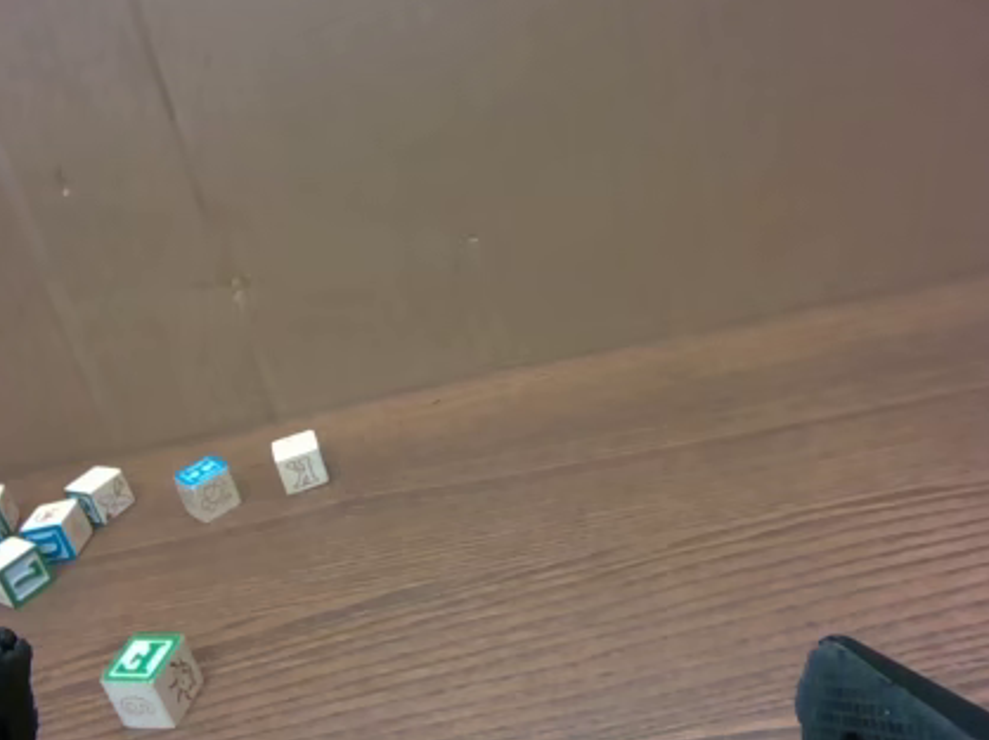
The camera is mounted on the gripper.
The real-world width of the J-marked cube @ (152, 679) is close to 4 cm.
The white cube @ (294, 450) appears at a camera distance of 52 cm.
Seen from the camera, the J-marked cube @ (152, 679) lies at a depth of 35 cm.
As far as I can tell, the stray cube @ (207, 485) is 51 cm from the camera.
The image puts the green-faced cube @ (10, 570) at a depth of 47 cm.
